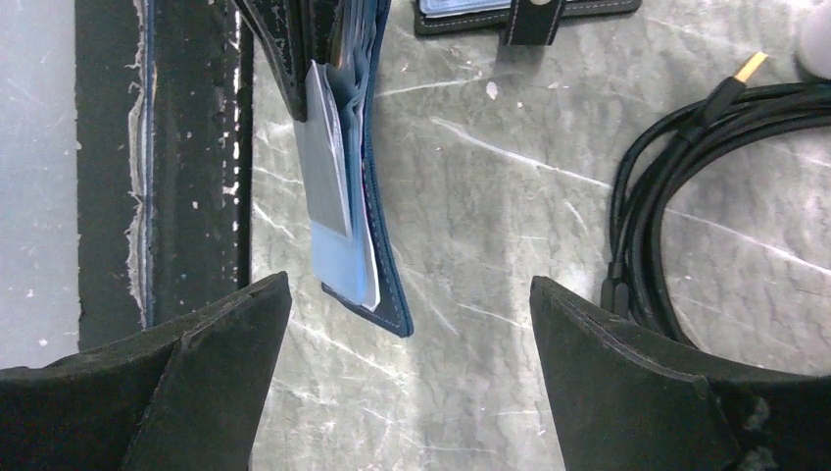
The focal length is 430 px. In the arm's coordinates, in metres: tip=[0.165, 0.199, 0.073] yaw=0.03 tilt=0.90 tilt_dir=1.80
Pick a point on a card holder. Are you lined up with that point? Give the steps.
Card holder: at (366, 196)
Spot straight below the gripper: (406, 286)
Gap right in the picture ≈ -0.008 m
Gap up in the picture ≈ 0.029 m
Picture right, in the arm's axes = (cos(yaw), sin(yaw)) = (cos(0.03), sin(0.03)) = (1.000, 0.030)
Picture up, in the arm's axes = (-sin(yaw), cos(yaw)) = (-0.030, 1.000)
Move = gap right × picture right + gap up × picture up = -0.008 × (1.000, 0.030) + 0.029 × (-0.030, 1.000) = (-0.009, 0.029) m
New position = tip + move = (0.165, 0.199) + (-0.009, 0.029) = (0.156, 0.228) m
Length of the move = √((-0.009)² + 0.029²) = 0.030 m
Lined up (within 0.02 m)? 0.030 ≥ 0.02, so no
